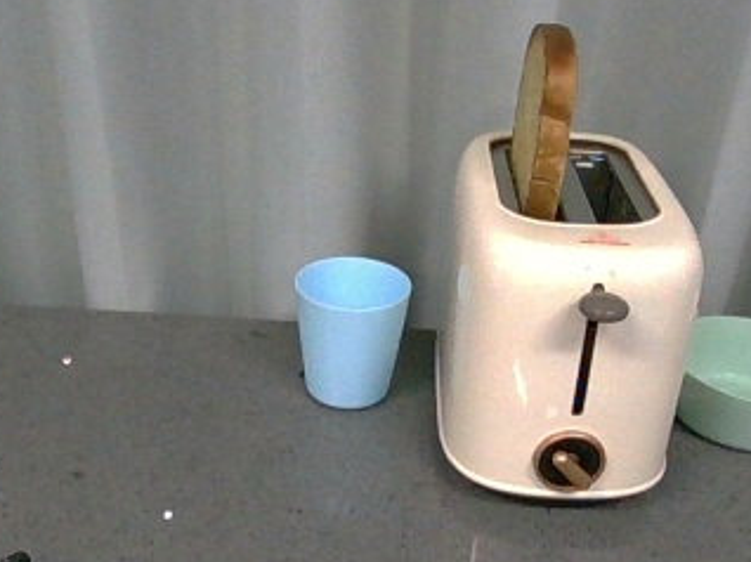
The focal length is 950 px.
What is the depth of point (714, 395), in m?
0.605
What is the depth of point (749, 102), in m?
0.630
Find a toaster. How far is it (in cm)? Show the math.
Position in the image: (570, 308)
Endpoints: (449, 302), (689, 330)
Apparent size = √((689 − 449)² + (330 − 302)²) = 242 px
Real size ≈ 13.0 cm
Depth = focal length × real size ÷ apparent size = 950 × 13.0 ÷ 242 = 51.0 cm
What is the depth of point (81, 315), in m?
0.756
